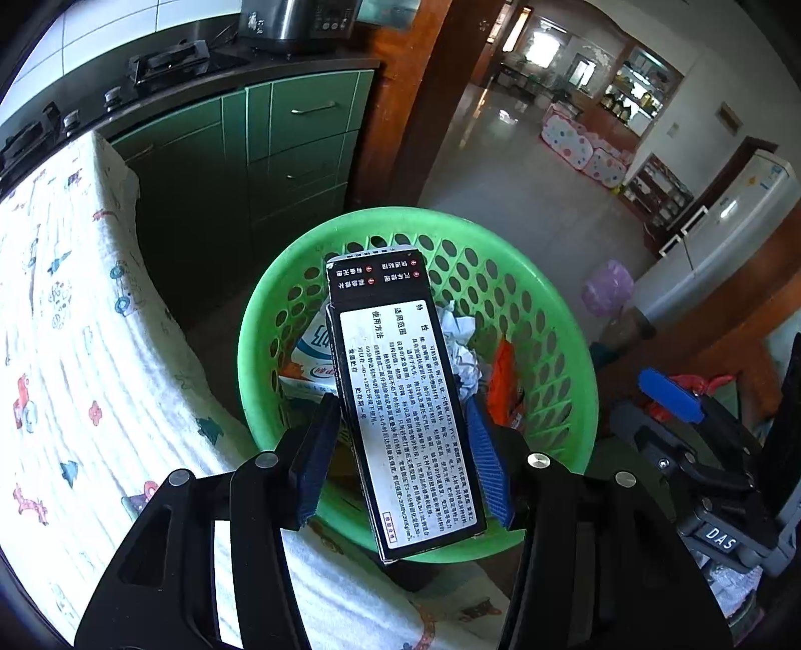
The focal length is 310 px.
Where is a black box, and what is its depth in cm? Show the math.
Pixel: (396, 387)
Edges: (344, 414), (455, 387)
Apparent size = sqrt((455 - 344)**2 + (414 - 387)**2) = 114 px
Actual size ~ 4.4 cm
Distance = focal length * actual size / apparent size = 310 * 4.4 / 114 = 12.0 cm
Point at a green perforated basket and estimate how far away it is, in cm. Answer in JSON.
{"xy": [474, 269], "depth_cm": 29.8}
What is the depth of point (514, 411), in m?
0.252
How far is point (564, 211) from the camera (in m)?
2.027
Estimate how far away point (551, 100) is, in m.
3.743
